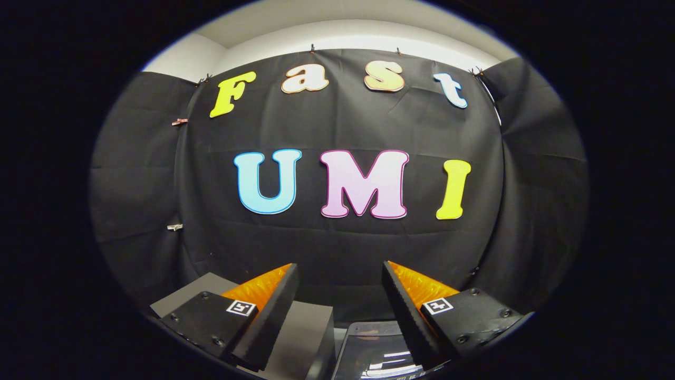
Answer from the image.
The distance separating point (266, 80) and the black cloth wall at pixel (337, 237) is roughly 98.6 centimeters.
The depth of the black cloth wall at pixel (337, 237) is 70.0 centimeters.
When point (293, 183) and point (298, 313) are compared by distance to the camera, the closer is point (298, 313).
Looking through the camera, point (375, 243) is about 70.0 centimeters away.
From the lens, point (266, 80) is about 63.4 centimeters away.
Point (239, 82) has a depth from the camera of 62.9 centimeters.
